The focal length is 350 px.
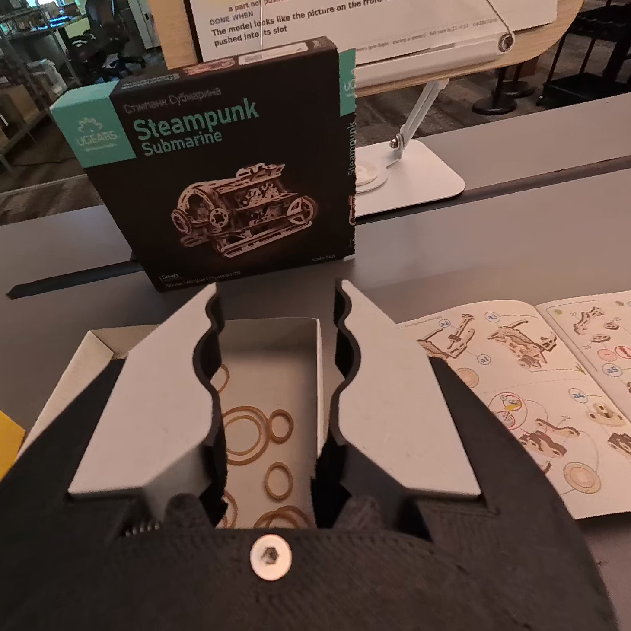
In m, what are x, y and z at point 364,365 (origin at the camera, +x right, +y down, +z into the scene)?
(0.011, 0.013, 0.092)

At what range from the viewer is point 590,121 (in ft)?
1.61

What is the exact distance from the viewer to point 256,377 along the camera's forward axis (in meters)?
0.26

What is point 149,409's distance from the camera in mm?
75

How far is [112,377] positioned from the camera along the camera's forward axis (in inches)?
3.23

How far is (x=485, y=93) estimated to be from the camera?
2.51m

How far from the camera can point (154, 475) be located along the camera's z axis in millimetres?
62

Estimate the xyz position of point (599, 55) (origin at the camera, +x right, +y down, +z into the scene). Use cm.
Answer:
(188.1, -175.4, 257.7)

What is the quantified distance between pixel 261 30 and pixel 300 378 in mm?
267

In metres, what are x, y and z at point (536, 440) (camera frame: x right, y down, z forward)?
(0.119, 0.069, 0.207)

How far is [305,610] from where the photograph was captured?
0.04 m

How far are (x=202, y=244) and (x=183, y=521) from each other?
0.912 feet

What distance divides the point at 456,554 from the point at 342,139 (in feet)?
0.87

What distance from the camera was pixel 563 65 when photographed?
2610 millimetres

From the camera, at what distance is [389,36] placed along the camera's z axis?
284 millimetres
